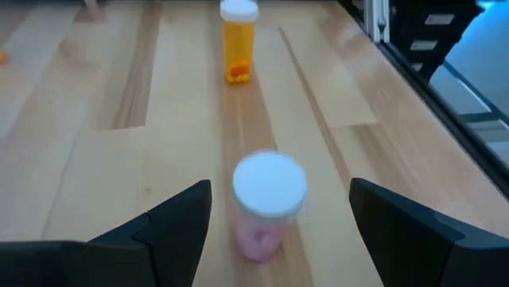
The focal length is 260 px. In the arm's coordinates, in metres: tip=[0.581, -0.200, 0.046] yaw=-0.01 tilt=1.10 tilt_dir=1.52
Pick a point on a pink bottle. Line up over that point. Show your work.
Pink bottle: at (266, 202)
Spot straight below the gripper: (280, 190)
Error right in the image ≈ -0.009 m
Error up in the image ≈ -0.016 m
Image right, in the arm's axes = (cos(yaw), sin(yaw)) = (cos(-0.01), sin(-0.01)) = (1.000, -0.010)
Image up, in the arm's axes = (-sin(yaw), cos(yaw)) = (0.010, 1.000)
Move = error right · image right + error up · image up = -0.009 · (1.000, -0.010) + (-0.016) · (0.010, 1.000) = (-0.009, -0.016) m
Target = tip + move = (0.581, -0.200) + (-0.009, -0.016) = (0.572, -0.216) m
Distance to move = √((-0.009)² + (-0.016)²) = 0.018 m
Lined up before moving (within 0.02 m)? 0.018 < 0.02, so yes
